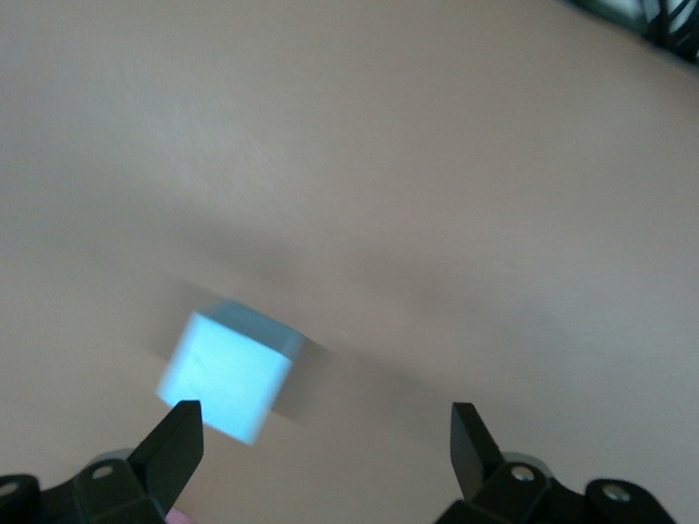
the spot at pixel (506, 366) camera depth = 311 mm.
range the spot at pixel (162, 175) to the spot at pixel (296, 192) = 96 mm.
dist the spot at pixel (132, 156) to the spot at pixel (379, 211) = 179 mm.
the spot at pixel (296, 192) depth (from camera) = 299 mm.
